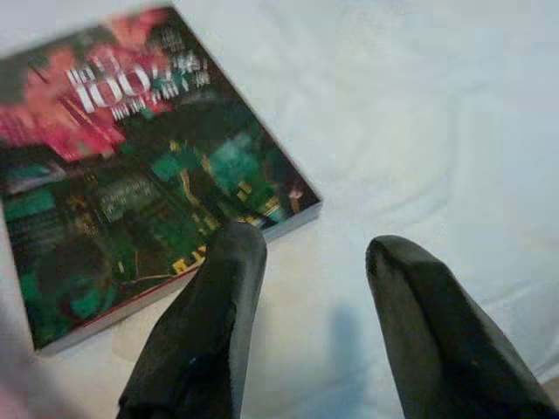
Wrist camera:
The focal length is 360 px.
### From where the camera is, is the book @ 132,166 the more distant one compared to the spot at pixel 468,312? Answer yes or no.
Yes

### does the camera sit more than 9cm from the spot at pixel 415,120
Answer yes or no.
Yes

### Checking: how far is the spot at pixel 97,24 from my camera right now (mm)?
About 233mm

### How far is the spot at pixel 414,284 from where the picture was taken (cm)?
About 7.2cm

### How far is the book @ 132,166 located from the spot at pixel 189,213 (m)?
About 0.042m

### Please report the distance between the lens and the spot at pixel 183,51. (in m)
About 0.224m

